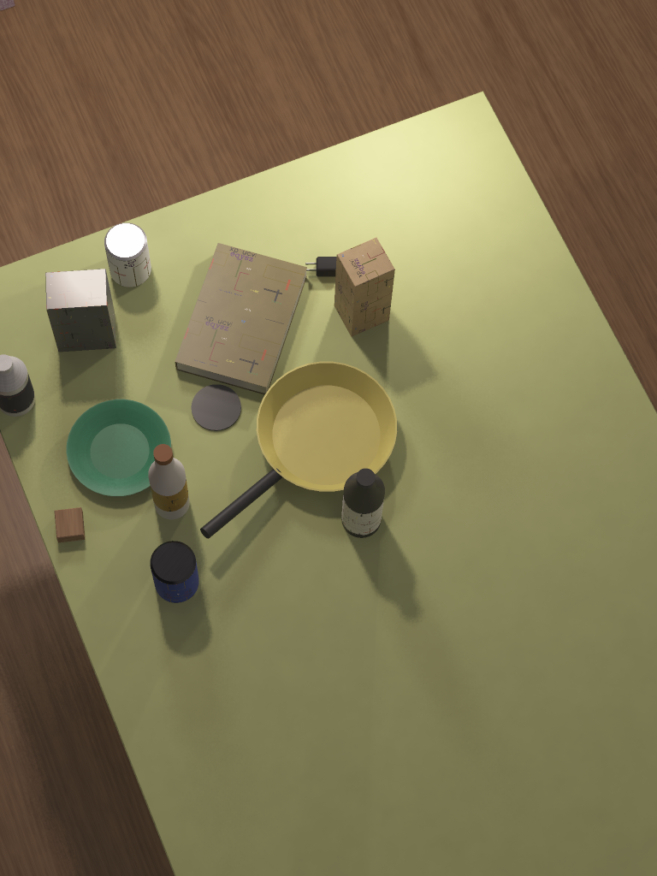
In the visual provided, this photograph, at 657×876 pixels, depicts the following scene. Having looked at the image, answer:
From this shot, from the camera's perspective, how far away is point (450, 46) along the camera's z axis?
4320mm

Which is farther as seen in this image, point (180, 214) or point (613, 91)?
point (613, 91)

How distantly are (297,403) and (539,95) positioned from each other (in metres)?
1.486

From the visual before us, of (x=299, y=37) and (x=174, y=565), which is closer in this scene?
(x=174, y=565)

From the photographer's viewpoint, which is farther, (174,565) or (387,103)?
(387,103)

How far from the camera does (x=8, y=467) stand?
3894 mm

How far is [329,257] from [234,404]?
322mm

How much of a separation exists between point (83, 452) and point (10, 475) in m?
0.860

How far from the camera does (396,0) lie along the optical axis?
14.328 feet

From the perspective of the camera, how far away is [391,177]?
10.815ft

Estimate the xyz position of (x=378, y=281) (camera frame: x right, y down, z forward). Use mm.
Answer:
(84, -262, 3019)

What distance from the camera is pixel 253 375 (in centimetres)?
310.5

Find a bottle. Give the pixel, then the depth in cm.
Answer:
(168, 484), 290.0 cm

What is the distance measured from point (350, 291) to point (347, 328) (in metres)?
0.147

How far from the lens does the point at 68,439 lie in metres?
3.068

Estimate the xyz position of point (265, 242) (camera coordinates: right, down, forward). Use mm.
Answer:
(-113, -352, 3241)

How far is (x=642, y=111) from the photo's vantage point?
13.984ft

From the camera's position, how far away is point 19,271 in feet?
10.530

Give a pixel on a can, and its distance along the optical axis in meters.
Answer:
(174, 571), 2.890 meters
